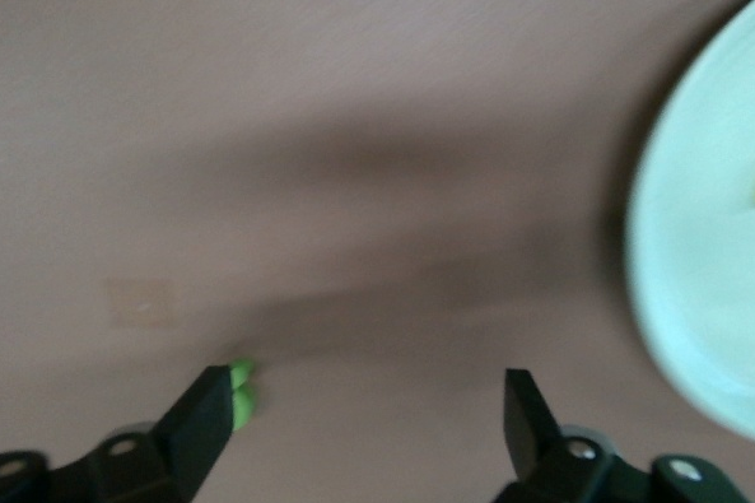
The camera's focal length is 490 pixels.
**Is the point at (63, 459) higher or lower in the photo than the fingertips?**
lower

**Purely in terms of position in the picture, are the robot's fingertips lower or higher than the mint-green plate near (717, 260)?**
lower

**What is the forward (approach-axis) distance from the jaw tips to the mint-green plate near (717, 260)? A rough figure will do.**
roughly 37mm

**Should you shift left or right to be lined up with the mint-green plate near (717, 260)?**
right

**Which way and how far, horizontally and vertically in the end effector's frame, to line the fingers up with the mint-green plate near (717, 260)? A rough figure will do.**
138mm to the right, 33mm up

